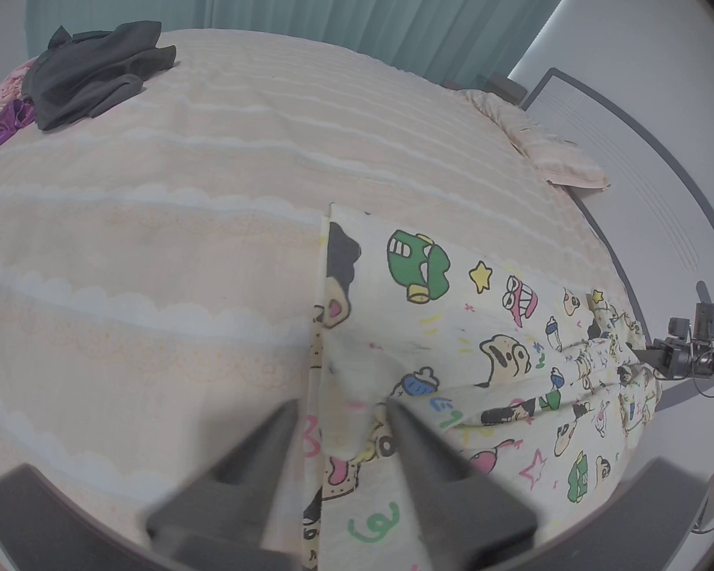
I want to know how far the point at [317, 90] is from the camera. 0.276 m
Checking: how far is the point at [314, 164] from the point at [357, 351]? 0.148 m
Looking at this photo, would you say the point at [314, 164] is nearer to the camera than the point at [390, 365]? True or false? false
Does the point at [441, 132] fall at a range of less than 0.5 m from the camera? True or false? true
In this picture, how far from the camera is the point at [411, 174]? 0.217 m
